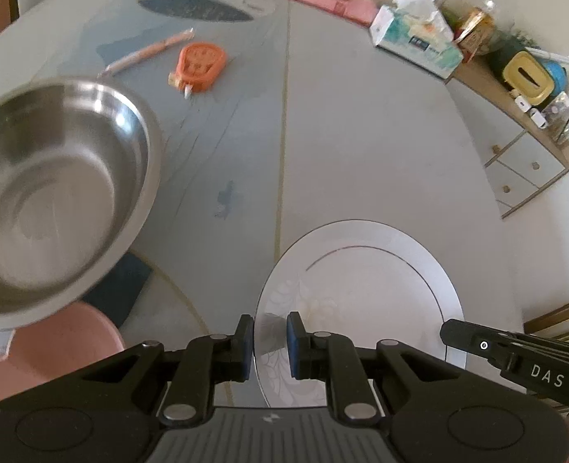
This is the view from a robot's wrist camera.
Depth reading at the spot at pixel 314,64?
A) 30 inches B) 15 inches
B)

Depth reading at the spot at pixel 70,196?
A) 15 inches B) 28 inches C) 8 inches
C)

Depth reading at the spot at pixel 352,64?
A) 16 inches B) 29 inches
A)

Depth reading at the spot at pixel 424,237?
A) 6 inches B) 4 inches C) 11 inches
C)

Depth reading at the spot at pixel 168,155?
A) 6 inches B) 9 inches
B)

Depth reading at the spot at pixel 182,426?
A) 1 inch B) 2 inches
B)

